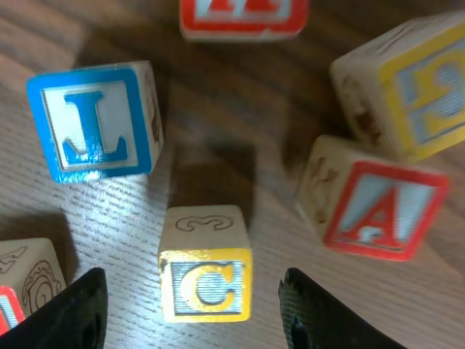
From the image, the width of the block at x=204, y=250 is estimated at 2.9 cm.
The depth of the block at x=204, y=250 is 9.8 cm.
